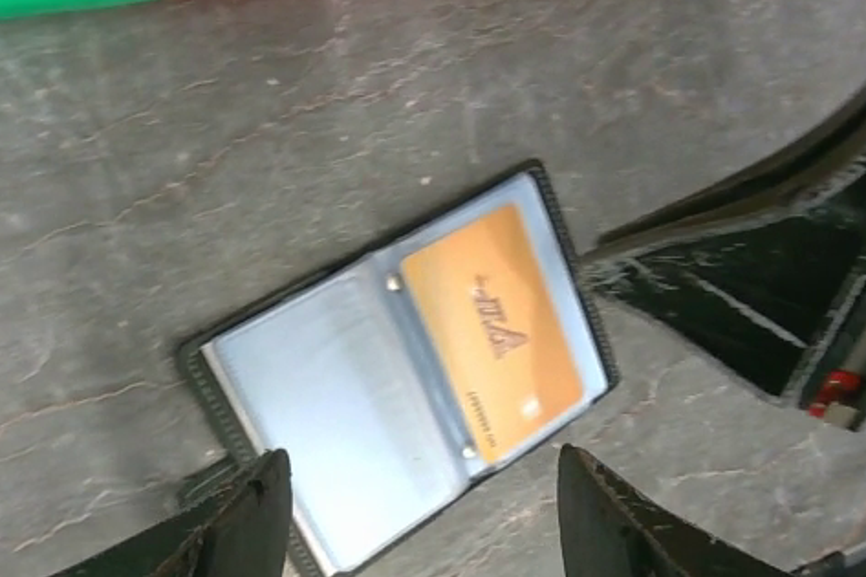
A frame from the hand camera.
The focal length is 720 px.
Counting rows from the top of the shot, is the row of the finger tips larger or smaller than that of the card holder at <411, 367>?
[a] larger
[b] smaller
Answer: a
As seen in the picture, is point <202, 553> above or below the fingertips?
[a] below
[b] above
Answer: a
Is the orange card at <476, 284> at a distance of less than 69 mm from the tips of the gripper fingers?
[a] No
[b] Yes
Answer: a
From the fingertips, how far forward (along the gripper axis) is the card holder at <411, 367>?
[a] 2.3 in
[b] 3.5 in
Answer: b
